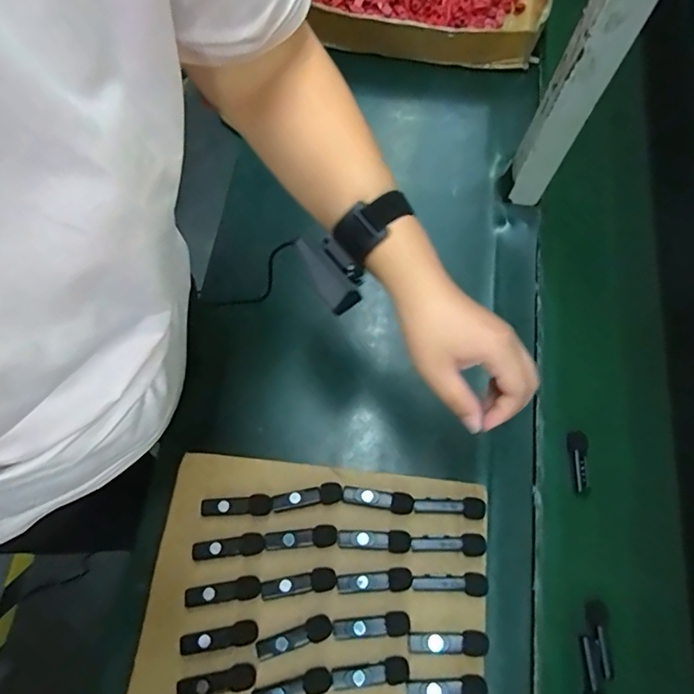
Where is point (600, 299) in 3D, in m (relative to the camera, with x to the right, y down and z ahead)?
(0.312, -0.058, 0.631)

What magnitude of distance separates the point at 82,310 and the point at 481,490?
1.207 ft

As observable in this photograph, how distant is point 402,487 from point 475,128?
54.6 centimetres

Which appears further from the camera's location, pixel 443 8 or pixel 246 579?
pixel 443 8

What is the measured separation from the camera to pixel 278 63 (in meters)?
0.367

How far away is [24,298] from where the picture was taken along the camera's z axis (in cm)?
24.3

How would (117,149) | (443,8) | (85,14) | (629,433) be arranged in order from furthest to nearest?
(443,8) > (629,433) > (117,149) > (85,14)

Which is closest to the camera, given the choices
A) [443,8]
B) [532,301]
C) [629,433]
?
[629,433]

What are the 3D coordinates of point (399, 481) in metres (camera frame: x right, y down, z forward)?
(0.050, 0.127, 0.485)

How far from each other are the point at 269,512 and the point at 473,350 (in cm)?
24.6

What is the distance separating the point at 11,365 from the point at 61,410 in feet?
0.260

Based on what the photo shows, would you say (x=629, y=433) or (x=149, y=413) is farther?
(x=629, y=433)

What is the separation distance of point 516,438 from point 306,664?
0.310 meters

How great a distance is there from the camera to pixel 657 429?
1.860ft

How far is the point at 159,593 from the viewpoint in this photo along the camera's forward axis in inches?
17.82

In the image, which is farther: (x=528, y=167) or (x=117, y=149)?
(x=528, y=167)

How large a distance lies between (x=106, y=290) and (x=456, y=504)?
0.341 meters

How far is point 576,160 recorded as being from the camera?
0.734 metres

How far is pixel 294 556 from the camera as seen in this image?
460mm

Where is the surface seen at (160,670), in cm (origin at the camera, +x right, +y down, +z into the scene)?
(-15.5, 26.9, 42.7)

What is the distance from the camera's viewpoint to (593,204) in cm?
70.9

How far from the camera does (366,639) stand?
1.438ft

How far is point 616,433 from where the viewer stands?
1.865 ft
